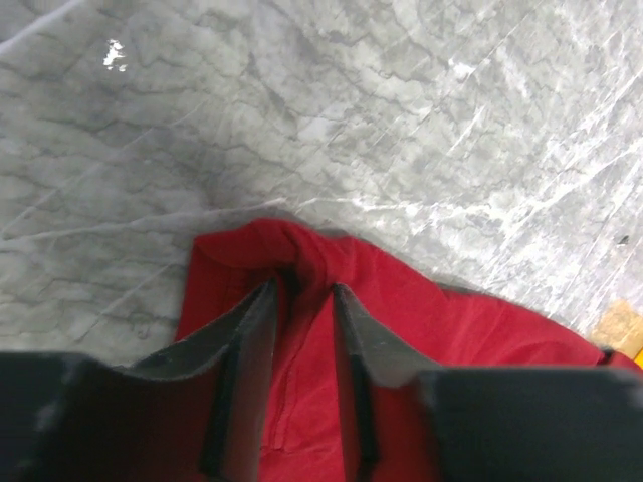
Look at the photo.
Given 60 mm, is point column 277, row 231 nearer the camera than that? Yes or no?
no
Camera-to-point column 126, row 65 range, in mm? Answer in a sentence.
The depth is 109 mm.
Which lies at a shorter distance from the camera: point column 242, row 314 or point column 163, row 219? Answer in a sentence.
That's point column 242, row 314.
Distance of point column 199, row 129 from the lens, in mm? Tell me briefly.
127 mm from the camera.
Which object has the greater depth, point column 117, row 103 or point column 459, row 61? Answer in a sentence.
Point column 459, row 61 sits farther back.
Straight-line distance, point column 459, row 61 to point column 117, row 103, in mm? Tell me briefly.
Estimated: 139 mm.
